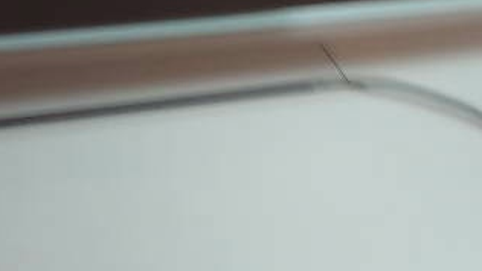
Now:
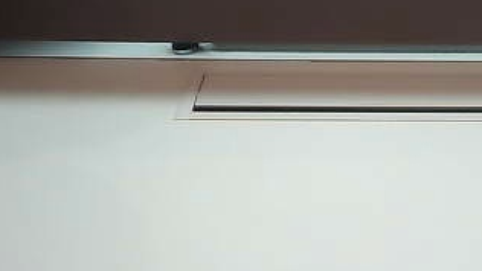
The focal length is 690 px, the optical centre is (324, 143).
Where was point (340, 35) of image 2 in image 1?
[88, 21]
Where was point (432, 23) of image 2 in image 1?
[181, 2]
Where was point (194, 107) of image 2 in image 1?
out of view
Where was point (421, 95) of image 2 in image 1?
[178, 82]
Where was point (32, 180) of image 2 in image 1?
out of view
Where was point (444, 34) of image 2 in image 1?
[195, 11]
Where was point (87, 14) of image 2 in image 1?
out of view
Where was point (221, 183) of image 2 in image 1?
out of view
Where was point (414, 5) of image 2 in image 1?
out of view
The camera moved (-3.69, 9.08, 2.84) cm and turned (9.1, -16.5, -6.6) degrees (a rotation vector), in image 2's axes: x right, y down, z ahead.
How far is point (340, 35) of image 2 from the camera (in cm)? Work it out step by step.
In image 1: (88, 21)
Lens distortion: small
Corrected for the turn = (88, 21) rotated by (-9.1, 16.5, 6.6) degrees = (306, 122)
Parallax in y = 122 - 35 = 87 px
Pixels from centre = 122 - 143 = -21 px
Depth = (focal length * move down - pixels from centre * move ahead) / parallax = (690 * 9.08 - (-21) * 2.84) / 87 = (6265.2 - (-59.64)) / 87 = 6324.84 / 87 = 72.7 cm
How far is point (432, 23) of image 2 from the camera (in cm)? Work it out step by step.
In image 1: (181, 2)
Lens distortion: small
Corrected for the turn = (181, 2) rotated by (-9.1, 16.5, 6.6) degrees = (393, 112)
Parallax in y = 112 - 23 = 89 px
Pixels from centre = 112 - 143 = -31 px
Depth = (focal length * move down - pixels from centre * move ahead) / parallax = (690 * 9.08 - (-31) * 2.84) / 89 = (6265.2 - (-88.04)) / 89 = 6353.24 / 89 = 71.4 cm
